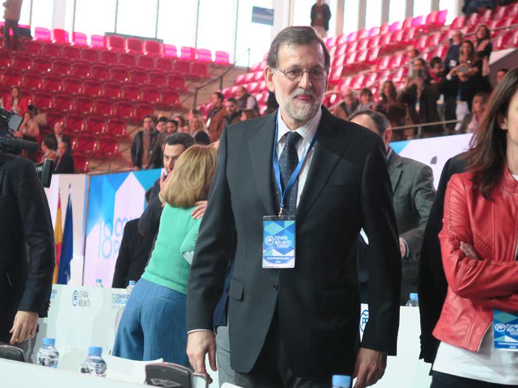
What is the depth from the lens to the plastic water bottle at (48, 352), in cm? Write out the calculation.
Edges: (48, 337), (48, 367)
Actual span parallel to the image plane: about 8.3 cm
Span in the image = 367 - 337 = 30 px
Focal length: about 860 px
Distance = focal length * actual span / span in the image = 860 * 8.3 / 30 = 237.9 cm
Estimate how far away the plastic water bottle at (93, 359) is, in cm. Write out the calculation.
Edges: (93, 346), (93, 375)
Actual span parallel to the image plane: about 7.5 cm
Span in the image = 375 - 346 = 29 px
Distance = focal length * actual span / span in the image = 860 * 7.5 / 29 = 222.4 cm
